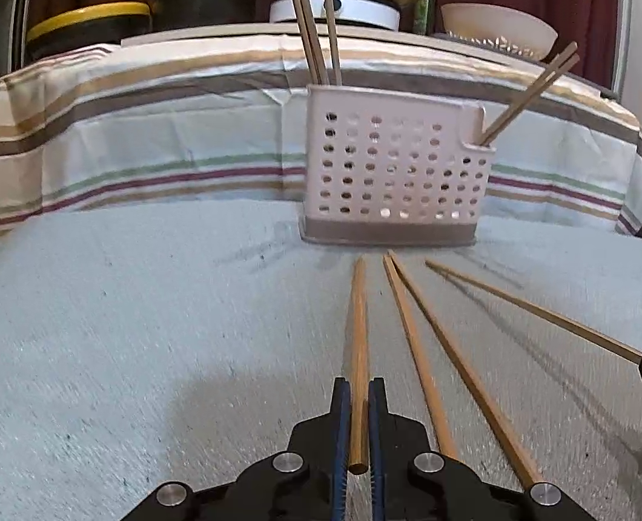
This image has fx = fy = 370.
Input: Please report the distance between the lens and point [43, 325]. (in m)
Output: 0.221m.
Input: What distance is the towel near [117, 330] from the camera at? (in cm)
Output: 22.5cm.
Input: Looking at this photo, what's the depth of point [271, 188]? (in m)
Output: 0.548m.
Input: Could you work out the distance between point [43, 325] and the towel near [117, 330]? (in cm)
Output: 7.2cm.
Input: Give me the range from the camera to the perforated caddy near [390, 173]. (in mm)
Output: 332mm.
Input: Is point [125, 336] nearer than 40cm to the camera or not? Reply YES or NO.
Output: YES.
